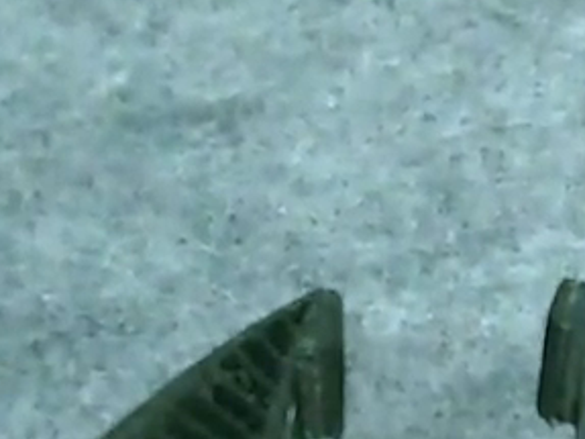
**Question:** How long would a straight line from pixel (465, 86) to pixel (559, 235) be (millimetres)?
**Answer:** 26 millimetres

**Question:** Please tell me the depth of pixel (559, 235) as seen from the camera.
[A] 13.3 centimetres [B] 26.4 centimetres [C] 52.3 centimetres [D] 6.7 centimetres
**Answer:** [A]

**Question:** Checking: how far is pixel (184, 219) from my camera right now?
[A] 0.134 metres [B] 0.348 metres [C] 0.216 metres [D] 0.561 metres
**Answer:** [A]

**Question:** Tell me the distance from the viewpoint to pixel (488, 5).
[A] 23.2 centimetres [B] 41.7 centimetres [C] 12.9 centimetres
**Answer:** [C]

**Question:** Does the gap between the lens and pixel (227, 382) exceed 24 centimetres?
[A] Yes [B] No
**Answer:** [B]

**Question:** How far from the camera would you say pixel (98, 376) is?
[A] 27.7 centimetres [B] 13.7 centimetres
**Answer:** [B]

